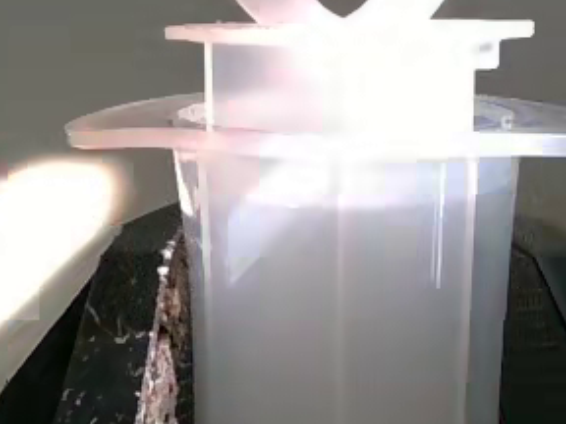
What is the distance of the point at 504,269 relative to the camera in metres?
0.081

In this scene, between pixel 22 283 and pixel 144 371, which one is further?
pixel 22 283

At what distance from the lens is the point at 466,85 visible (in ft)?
0.255

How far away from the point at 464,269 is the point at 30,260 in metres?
0.118

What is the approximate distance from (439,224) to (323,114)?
0.016m

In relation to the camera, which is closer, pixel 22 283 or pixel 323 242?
pixel 323 242

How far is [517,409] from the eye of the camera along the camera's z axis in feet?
0.260

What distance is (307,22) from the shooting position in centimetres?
7.7

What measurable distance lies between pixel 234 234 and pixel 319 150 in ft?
0.041

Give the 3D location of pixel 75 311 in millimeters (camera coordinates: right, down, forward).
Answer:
(-20, 9, 74)

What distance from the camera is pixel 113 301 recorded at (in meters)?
0.073

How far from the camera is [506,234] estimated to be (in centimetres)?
8.0

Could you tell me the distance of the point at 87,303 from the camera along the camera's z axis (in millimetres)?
73

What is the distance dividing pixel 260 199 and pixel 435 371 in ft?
0.081

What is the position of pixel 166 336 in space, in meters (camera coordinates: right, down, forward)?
(-0.011, 0.012, 0.073)

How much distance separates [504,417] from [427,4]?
44mm

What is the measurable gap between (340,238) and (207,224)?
1.4 cm

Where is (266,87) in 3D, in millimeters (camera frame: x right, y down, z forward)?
(-2, -12, 75)

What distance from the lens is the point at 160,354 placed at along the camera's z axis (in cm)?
7.0

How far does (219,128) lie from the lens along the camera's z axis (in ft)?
0.254
